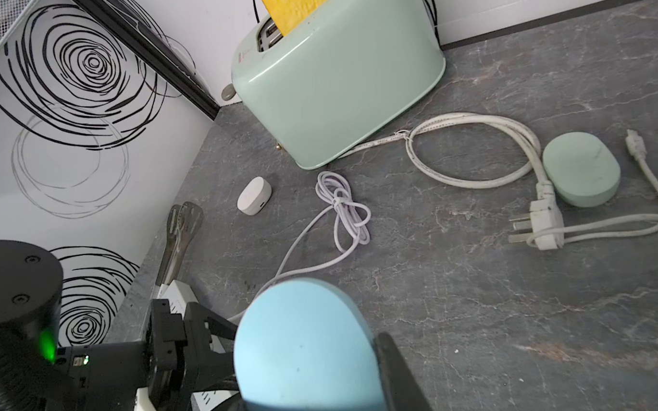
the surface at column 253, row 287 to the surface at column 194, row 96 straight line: 22.7 inches
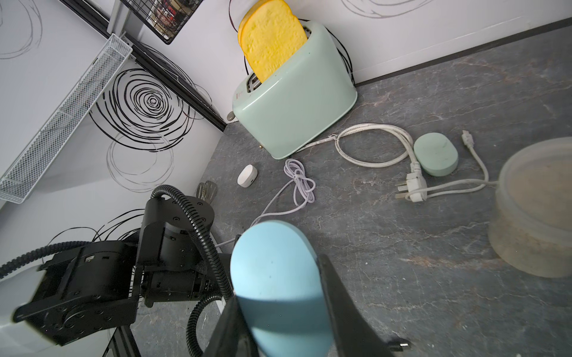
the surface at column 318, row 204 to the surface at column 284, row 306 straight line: 14.0 inches
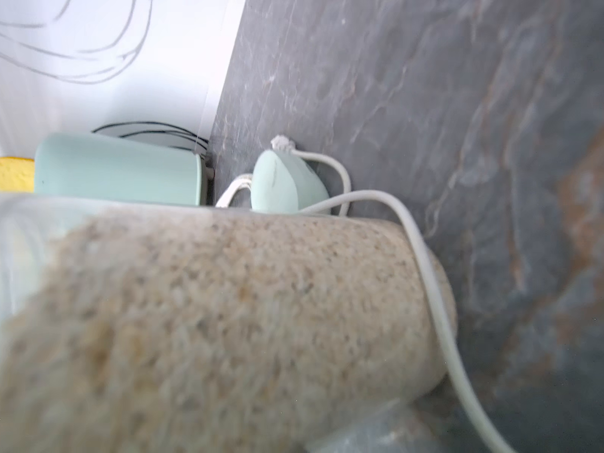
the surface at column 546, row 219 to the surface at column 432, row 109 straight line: 2.3 inches
